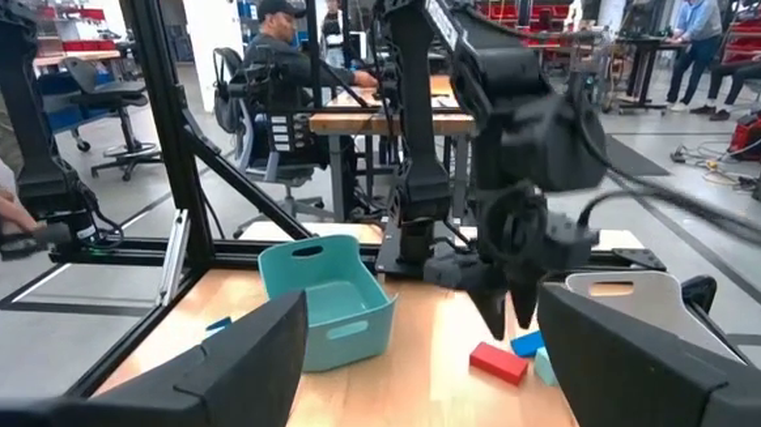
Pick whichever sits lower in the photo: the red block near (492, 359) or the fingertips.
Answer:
The red block near (492, 359).
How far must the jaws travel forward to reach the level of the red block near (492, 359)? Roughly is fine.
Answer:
About 12 inches.
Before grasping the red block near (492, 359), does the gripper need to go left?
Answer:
No.
